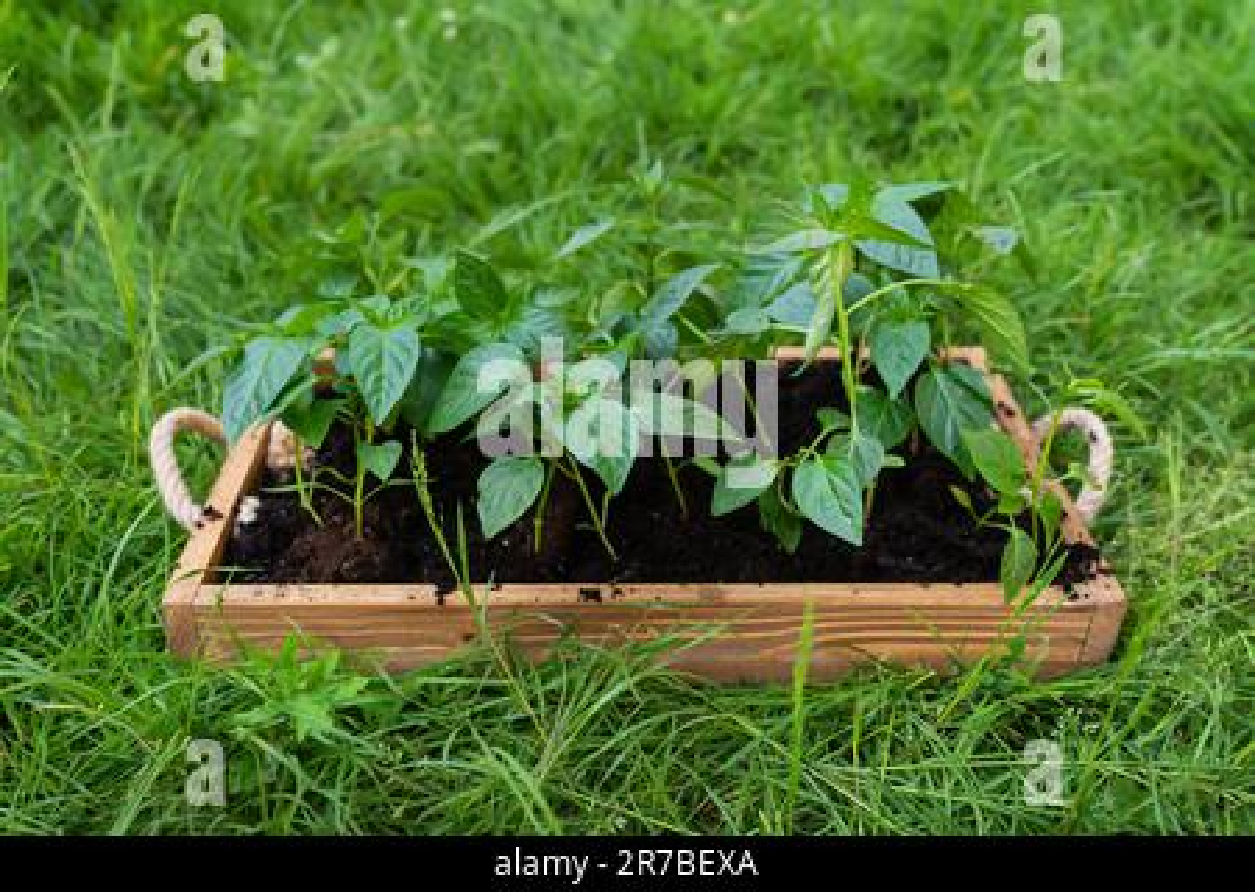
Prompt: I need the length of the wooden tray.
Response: 521 mm or so.

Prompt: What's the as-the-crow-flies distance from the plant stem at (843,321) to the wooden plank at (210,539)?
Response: Estimated: 374 mm.

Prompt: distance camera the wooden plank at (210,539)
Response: Close to 1150 mm.

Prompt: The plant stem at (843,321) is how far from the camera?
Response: 1097 mm or so.

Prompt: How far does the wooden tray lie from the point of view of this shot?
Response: I'd estimate 1108 mm.

